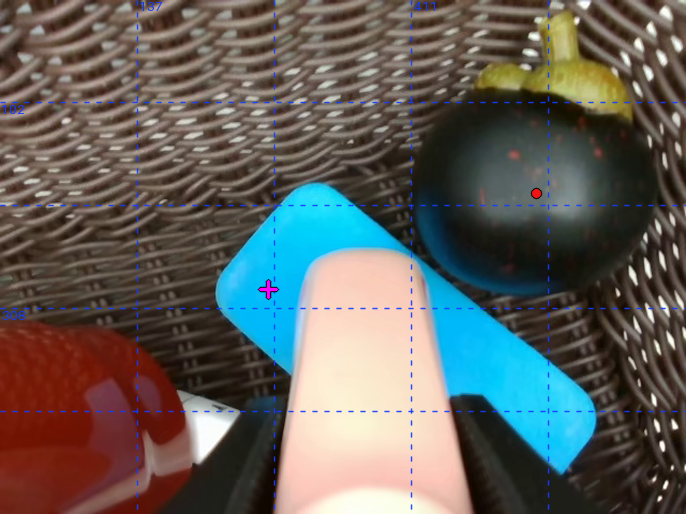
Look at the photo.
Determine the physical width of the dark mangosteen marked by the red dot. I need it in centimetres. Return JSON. {"value_cm": 6.3}
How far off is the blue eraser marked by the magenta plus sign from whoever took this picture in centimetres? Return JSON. {"value_cm": 19.6}
